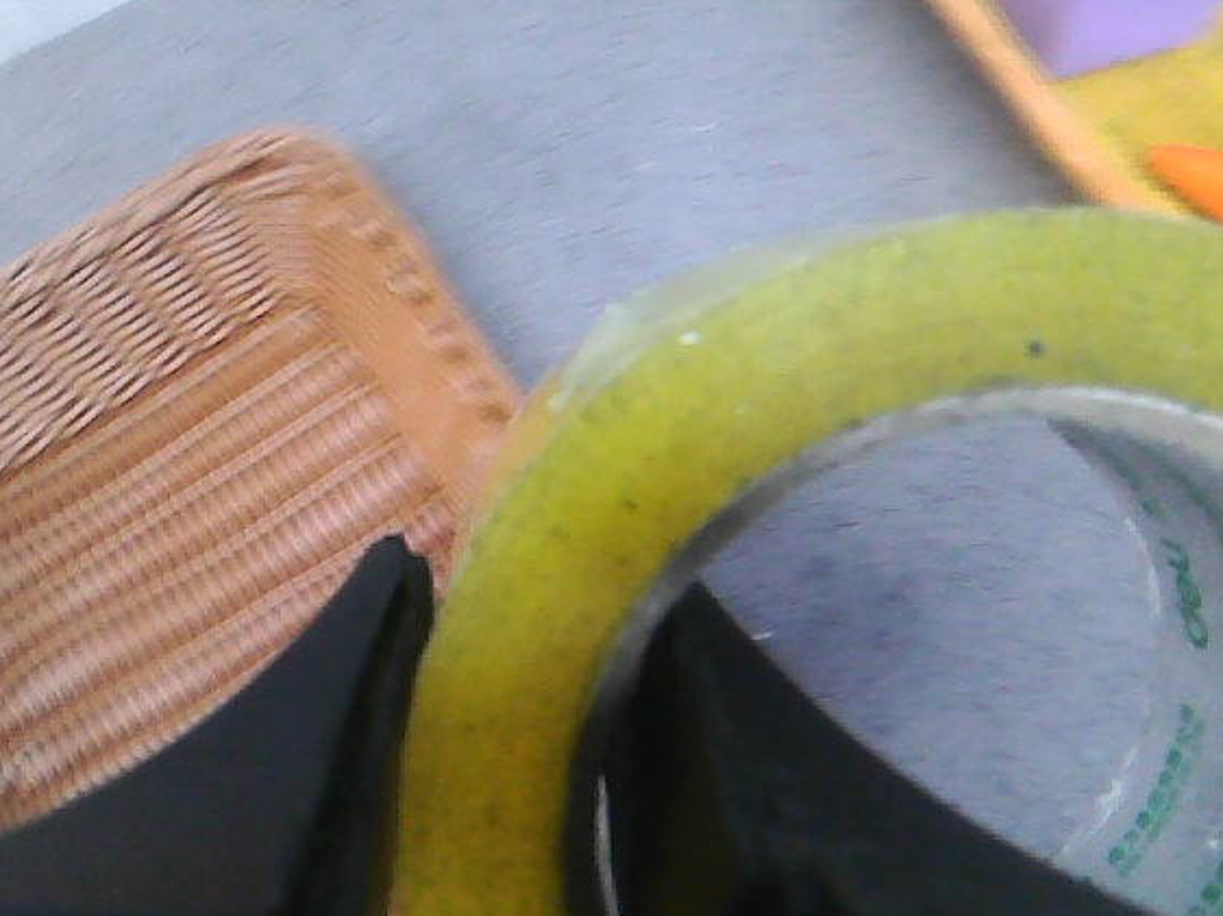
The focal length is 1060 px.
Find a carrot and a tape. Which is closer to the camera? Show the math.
Carrot: at (1195, 170), depth ≈ 35.9 cm
Tape: at (775, 364), depth ≈ 8.6 cm
Comparison: 8.6 < 35.9
Answer: tape
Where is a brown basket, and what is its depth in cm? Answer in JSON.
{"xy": [122, 462], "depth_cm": 38.7}
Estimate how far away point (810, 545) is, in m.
0.35
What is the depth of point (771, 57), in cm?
42.6
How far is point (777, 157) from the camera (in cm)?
40.8
